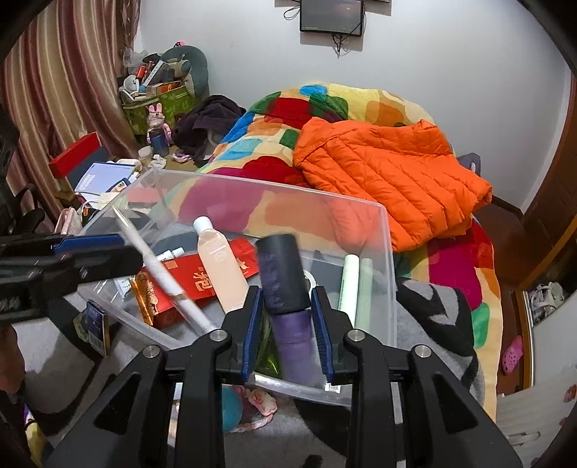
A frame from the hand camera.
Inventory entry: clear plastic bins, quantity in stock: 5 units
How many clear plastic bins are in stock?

There are 5 units in stock.

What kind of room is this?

It looks like a bedroom with a bed covered in colourful bedding.

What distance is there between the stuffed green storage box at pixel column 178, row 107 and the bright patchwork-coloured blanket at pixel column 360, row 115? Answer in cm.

about 135.6 cm

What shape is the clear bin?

It is a rectangular box.

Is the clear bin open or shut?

Open at the top

